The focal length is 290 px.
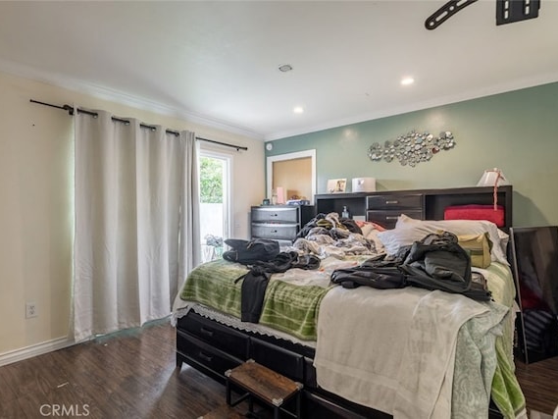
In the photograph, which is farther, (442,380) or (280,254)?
(280,254)

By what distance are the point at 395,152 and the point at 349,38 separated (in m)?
1.96

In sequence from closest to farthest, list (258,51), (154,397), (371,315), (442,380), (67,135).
(442,380) < (371,315) < (154,397) < (258,51) < (67,135)

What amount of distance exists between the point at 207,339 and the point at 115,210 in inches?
69.1

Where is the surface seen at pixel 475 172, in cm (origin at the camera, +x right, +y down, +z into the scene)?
(220, -42, 336)

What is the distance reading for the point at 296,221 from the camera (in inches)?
167

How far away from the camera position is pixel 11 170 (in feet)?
8.22

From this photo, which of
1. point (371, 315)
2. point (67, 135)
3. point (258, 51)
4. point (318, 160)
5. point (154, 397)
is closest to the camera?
point (371, 315)

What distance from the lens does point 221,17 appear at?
1972 millimetres

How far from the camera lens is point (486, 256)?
220cm

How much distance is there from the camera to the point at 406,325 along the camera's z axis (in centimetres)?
131

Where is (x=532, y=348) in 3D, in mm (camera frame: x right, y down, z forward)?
(2136, 1174, 2532)

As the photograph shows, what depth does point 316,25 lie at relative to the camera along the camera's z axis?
6.83 feet

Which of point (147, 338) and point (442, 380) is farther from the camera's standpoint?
point (147, 338)

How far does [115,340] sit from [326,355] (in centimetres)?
238

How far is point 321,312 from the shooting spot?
155 cm

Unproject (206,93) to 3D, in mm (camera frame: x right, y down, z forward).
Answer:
(-815, -1292, 3247)

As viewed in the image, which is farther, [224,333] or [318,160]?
[318,160]

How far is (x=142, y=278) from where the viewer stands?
3.22m

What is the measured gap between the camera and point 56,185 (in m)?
2.77

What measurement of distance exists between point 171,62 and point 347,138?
8.59 ft

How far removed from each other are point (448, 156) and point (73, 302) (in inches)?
170

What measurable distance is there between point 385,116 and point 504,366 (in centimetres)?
330
